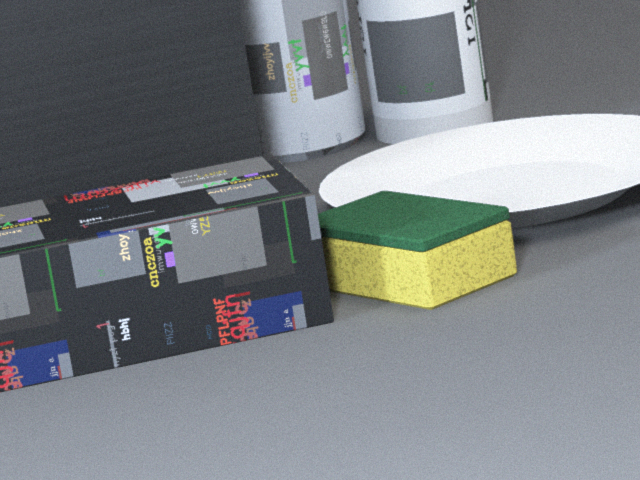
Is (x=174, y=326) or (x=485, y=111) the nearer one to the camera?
(x=174, y=326)

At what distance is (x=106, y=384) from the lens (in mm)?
1064

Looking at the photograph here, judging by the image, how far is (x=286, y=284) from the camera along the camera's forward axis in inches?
42.99

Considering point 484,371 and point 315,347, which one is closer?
point 484,371

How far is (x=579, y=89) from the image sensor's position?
1.49 m

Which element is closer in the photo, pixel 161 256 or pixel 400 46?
pixel 161 256

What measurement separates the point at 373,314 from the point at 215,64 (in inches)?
8.04

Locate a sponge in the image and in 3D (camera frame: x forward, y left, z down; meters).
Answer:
(416, 248), at (1.090, -0.043, 0.004)

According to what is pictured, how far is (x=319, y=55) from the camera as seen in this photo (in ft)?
4.60

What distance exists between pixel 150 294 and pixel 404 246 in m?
0.12

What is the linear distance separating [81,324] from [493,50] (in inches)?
24.97

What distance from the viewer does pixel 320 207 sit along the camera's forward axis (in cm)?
130.7

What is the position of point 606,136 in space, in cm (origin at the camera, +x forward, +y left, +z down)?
(131.1, -15.3, -5.5)

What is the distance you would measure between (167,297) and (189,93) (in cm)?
19.3

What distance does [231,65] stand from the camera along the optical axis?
125.1 centimetres

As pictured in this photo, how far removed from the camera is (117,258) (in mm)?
1072

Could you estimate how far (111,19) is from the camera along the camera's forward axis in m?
1.23

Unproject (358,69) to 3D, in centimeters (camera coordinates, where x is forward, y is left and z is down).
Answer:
(165.4, -2.6, -11.5)
